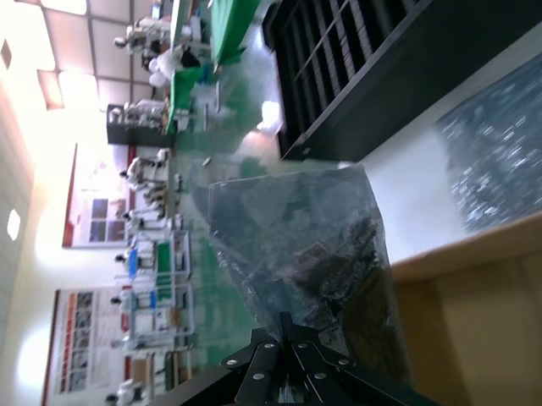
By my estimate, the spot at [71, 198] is 6.98 metres from the camera.
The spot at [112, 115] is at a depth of 6.69 metres.
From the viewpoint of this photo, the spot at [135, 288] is 6.19 metres away.
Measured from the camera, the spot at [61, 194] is 6.95 metres away.
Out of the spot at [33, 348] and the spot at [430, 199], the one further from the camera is the spot at [33, 348].
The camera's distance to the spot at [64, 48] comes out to 6.52 metres.
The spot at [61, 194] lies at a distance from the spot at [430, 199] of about 7.94 metres.
